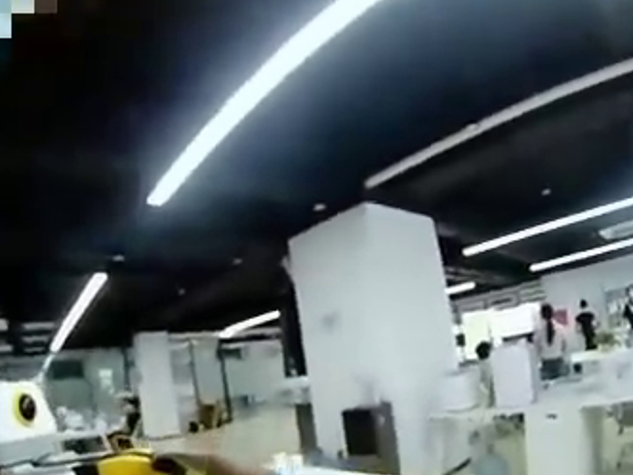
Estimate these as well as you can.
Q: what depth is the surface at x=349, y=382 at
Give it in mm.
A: 3279 mm
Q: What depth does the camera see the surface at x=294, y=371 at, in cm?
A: 386.8 cm
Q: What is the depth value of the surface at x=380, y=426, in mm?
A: 2723 mm
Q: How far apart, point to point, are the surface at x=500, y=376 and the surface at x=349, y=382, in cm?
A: 135.8 cm
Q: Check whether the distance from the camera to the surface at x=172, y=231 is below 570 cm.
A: yes
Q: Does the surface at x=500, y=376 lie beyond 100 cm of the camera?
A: yes
